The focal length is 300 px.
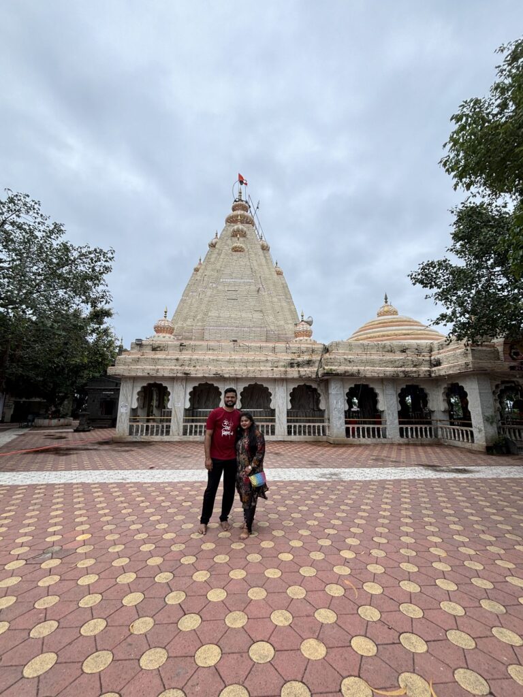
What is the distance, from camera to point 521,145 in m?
4.89

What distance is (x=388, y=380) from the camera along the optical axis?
12547 mm

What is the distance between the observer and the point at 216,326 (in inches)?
674

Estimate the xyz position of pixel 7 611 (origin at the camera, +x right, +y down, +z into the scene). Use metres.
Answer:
(-1.92, 1.99, 2.24)

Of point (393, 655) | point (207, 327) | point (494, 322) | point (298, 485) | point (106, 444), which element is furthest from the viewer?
point (207, 327)

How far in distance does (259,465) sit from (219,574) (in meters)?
1.12

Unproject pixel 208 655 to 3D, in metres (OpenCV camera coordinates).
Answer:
(-0.33, 1.92, 1.85)

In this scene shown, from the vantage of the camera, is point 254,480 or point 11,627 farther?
point 254,480

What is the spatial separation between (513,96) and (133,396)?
45.3ft

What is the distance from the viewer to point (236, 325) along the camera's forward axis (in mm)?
17234

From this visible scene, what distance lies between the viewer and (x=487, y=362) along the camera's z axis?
1017cm

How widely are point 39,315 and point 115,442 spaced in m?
5.63

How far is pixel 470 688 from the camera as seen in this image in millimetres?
1646

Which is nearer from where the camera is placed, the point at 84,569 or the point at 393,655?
the point at 393,655

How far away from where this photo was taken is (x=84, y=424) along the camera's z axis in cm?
1766

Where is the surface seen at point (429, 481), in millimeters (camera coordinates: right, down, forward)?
(3533, 2802, 6246)

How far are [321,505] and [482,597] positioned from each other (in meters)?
2.48

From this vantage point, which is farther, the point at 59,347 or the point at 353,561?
the point at 59,347

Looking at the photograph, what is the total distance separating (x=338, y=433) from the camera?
12.0m

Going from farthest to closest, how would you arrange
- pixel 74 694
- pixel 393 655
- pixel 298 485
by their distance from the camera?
1. pixel 298 485
2. pixel 393 655
3. pixel 74 694

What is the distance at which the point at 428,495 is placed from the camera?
5281mm

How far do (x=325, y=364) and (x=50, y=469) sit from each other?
959 cm

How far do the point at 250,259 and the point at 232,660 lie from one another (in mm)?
23047
